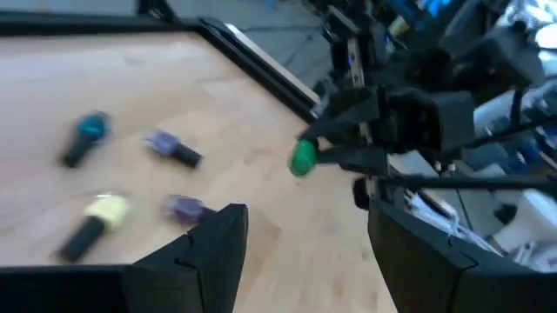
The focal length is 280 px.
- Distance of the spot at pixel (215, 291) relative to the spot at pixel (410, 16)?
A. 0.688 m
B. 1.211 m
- B
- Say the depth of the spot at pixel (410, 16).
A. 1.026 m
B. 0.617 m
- A
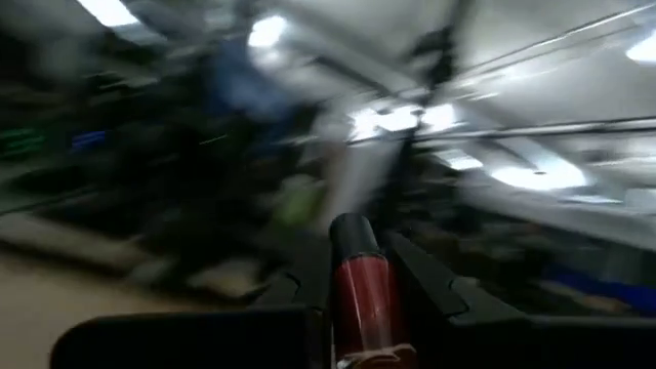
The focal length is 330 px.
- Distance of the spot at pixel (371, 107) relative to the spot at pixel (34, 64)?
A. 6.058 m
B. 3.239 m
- B
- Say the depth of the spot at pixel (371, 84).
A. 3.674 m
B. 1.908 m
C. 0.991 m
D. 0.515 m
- A
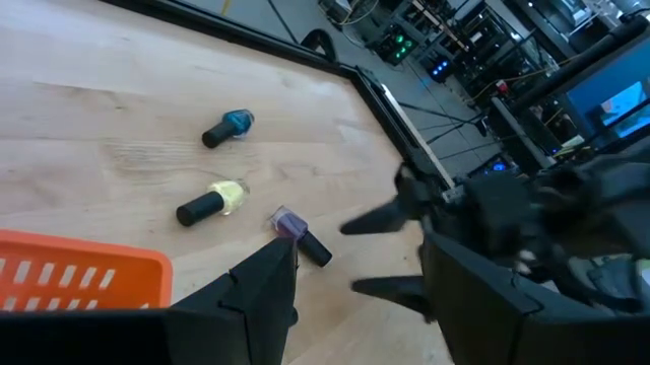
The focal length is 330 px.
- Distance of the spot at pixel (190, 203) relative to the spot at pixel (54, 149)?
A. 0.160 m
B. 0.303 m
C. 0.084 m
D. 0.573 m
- C
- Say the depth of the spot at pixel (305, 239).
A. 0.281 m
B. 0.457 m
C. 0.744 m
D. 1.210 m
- A
